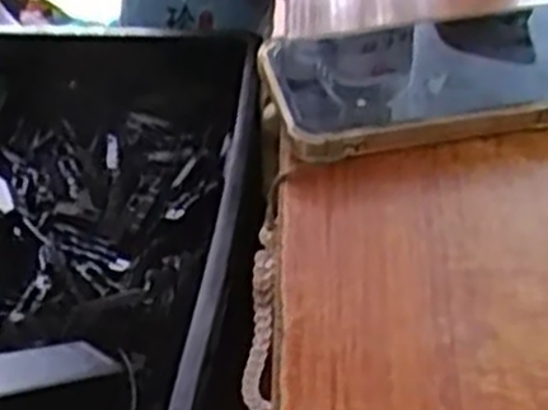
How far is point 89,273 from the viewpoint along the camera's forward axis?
837 mm

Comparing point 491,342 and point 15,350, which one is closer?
point 491,342

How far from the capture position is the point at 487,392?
0.289 metres

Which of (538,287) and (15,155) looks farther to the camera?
(15,155)

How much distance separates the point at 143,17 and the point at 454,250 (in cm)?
88.1

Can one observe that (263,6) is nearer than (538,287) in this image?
No

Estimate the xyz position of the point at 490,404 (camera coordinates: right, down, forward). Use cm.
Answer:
(6.6, 6.1, 28.5)

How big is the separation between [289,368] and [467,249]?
86 millimetres

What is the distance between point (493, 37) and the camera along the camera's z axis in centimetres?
44.6

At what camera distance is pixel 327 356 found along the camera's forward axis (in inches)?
11.87

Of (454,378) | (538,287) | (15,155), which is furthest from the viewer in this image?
(15,155)

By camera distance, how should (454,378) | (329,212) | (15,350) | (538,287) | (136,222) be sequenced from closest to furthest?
1. (454,378)
2. (538,287)
3. (329,212)
4. (15,350)
5. (136,222)

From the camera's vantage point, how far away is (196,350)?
26.77 inches

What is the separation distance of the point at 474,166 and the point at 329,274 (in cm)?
8.9

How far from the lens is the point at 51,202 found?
93.3 cm

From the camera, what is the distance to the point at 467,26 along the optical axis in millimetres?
447

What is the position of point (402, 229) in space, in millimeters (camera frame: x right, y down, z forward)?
(47, 9, 354)

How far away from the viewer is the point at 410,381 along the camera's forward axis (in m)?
0.294

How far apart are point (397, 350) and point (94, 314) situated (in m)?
0.513

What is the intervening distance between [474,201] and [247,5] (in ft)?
2.554

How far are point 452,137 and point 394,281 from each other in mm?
86

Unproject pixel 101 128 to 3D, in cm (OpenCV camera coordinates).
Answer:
(-17.9, -7.7, 99.9)

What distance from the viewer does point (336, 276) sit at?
33.4cm
